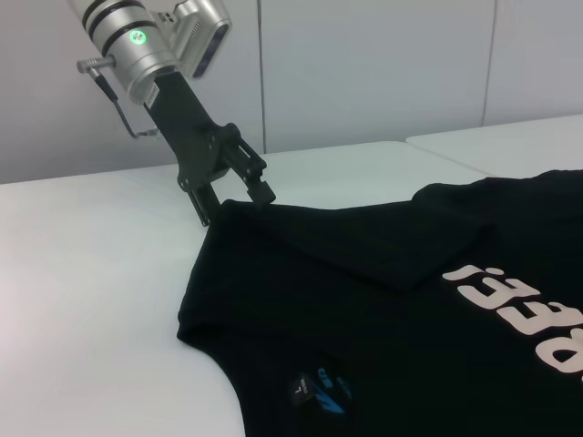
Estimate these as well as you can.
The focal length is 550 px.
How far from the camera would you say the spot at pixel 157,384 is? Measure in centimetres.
32.7 centimetres

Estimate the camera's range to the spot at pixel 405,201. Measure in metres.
0.572 metres

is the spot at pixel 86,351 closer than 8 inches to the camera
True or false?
false

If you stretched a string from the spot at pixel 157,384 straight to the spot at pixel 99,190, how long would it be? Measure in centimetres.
40.5 centimetres

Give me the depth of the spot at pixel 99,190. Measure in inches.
26.6 inches

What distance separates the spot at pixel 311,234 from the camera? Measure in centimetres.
51.0 centimetres

